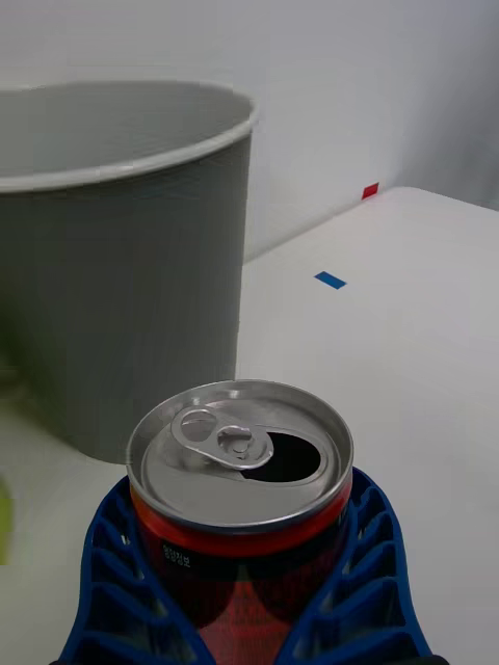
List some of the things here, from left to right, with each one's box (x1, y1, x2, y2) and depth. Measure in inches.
gray trash bin: [0, 81, 255, 462], 6.5 in
blue tape piece: [315, 271, 346, 290], 19.8 in

